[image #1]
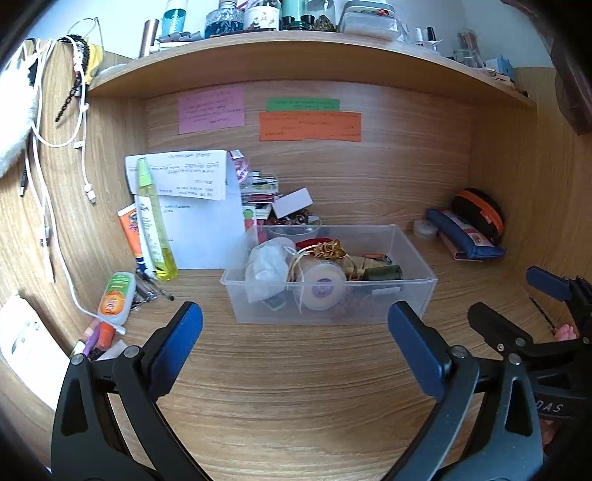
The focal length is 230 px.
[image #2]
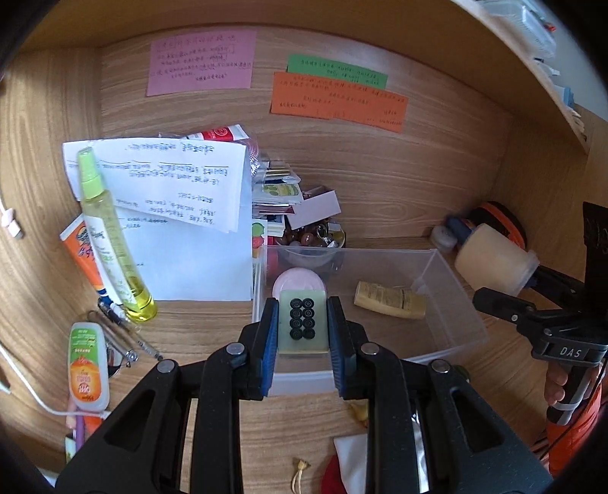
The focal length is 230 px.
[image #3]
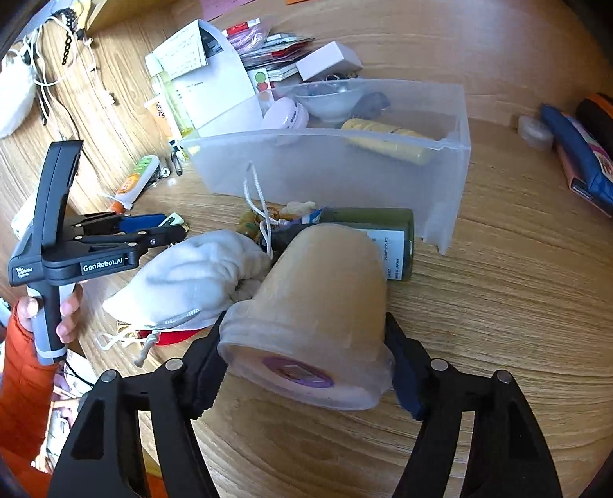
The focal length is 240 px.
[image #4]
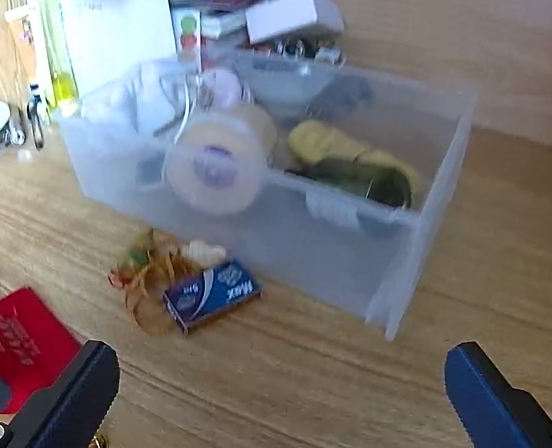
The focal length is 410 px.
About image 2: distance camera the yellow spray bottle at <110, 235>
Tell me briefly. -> Depth: 166 millimetres.
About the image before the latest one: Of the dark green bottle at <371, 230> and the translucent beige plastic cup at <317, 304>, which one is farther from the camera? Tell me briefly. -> The more distant is the dark green bottle.
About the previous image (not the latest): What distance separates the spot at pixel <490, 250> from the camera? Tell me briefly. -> I'd say 133 millimetres.
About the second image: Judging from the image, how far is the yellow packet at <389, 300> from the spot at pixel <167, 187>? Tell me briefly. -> That's roughly 282 millimetres.
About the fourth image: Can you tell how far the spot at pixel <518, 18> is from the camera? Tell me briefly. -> I'd say 307 millimetres.
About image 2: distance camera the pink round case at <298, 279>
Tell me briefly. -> It's roughly 263 millimetres from the lens.
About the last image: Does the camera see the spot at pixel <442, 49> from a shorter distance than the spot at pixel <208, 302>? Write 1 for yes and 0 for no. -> 0
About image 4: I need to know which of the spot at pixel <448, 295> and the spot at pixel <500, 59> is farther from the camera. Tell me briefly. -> The spot at pixel <500, 59>, it's more distant.
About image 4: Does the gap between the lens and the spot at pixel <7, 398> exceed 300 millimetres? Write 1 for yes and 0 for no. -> 0
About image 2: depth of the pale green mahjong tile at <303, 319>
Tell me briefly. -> Somewhere near 113 millimetres.
